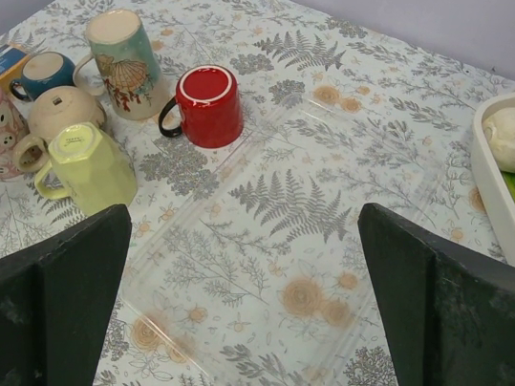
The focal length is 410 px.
**Let me know the depth of the yellow mug at (89, 163).
[A] 11.1 centimetres
[B] 46.4 centimetres
[C] 22.7 centimetres**
B

**Before grasping the red mug at (207, 96), should you move the gripper right?
[A] No
[B] Yes**
A

**Compute the distance along the gripper's forward axis from the finger tips to the red mug at (207, 96).
[A] 7.5 centimetres
[B] 15.5 centimetres
[C] 32.3 centimetres**
C

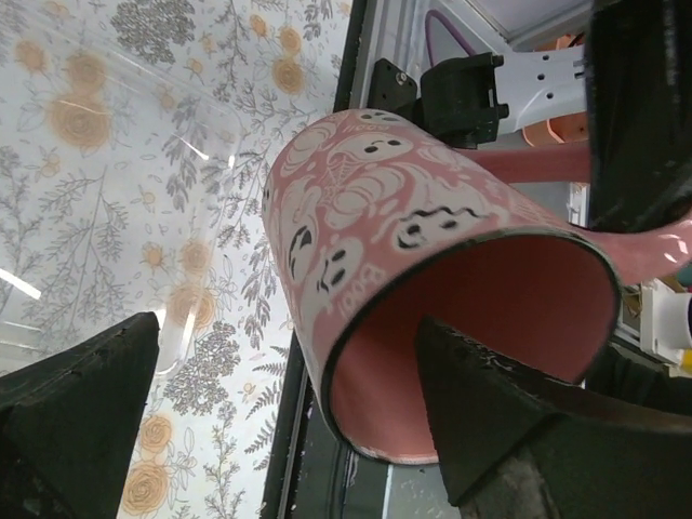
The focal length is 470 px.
**Let me know the depth of the tall patterned mug.
[A] 11.0 centimetres
[B] 24.1 centimetres
[C] 52.6 centimetres**
A

**Before grasping the tall patterned mug, should you move the gripper right?
[A] No
[B] Yes**
B

